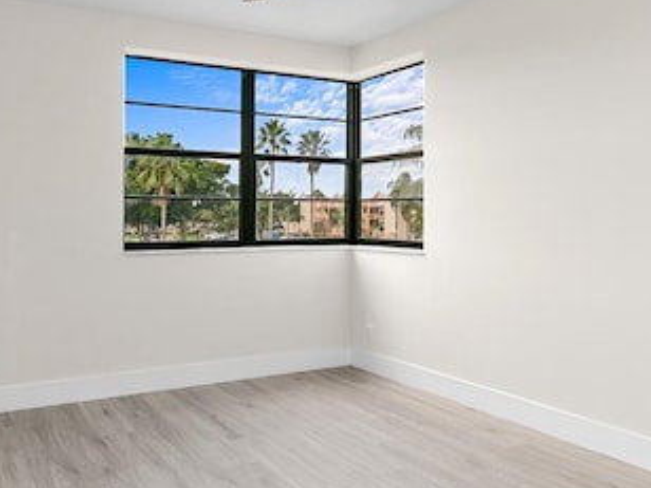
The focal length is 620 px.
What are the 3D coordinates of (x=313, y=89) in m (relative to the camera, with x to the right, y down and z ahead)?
(-0.12, -1.27, 5.03)

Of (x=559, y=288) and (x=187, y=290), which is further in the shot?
(x=187, y=290)

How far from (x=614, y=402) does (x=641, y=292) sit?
0.59 meters

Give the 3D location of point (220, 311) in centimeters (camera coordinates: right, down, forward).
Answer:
(-79, 49, 449)

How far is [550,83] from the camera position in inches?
143

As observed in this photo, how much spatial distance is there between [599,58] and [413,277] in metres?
1.86

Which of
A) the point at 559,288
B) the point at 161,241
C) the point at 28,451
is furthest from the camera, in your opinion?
the point at 161,241

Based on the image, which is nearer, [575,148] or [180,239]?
[575,148]

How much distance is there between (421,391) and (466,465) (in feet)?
4.10

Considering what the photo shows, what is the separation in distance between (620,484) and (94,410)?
2851 mm

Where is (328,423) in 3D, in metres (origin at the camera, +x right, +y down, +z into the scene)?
(0.00, 1.04, 3.69)

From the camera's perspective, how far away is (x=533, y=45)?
3708 millimetres

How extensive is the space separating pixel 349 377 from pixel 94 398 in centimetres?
187

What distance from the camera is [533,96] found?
3.72m

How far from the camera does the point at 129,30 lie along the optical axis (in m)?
4.02

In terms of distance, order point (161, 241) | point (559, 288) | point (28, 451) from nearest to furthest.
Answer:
point (28, 451) → point (559, 288) → point (161, 241)

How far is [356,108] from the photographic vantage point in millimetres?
5207

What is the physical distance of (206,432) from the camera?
3.46m

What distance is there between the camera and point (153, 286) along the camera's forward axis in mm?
4200

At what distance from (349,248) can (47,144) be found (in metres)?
2.47

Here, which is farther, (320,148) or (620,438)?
(320,148)

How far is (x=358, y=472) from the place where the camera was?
304 centimetres

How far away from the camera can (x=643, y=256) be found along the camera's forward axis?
3254 mm
